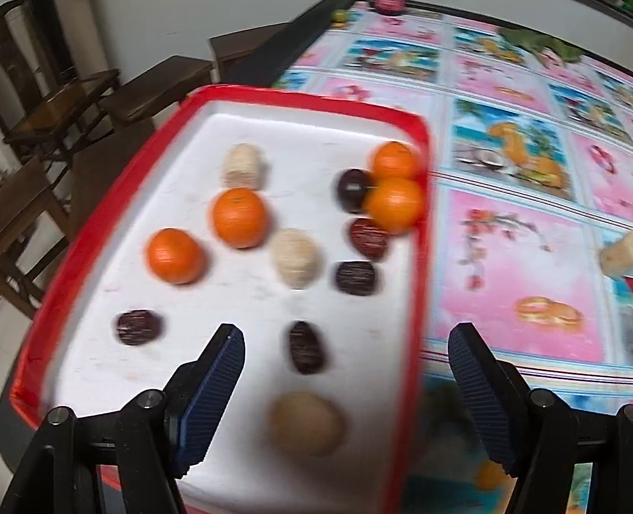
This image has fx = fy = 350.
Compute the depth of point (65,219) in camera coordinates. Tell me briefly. Point (65,219) lies at roughly 85.0 cm from the camera.
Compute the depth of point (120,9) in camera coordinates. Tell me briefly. Point (120,9) lies at roughly 125.4 cm from the camera.
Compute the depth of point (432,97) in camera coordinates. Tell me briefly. Point (432,97) lies at roughly 33.4 cm from the camera.
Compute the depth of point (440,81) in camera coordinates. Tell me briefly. Point (440,81) lies at roughly 35.5 cm from the camera.
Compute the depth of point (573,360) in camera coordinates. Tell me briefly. Point (573,360) lies at roughly 16.8 cm from the camera.
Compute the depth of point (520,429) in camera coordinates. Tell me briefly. Point (520,429) lies at roughly 6.1 cm from the camera.
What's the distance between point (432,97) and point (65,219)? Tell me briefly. Taking depth into account, point (432,97) and point (65,219) are 103.5 cm apart.
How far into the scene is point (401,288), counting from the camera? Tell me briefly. The estimated depth of point (401,288) from the camera is 20.1 cm.
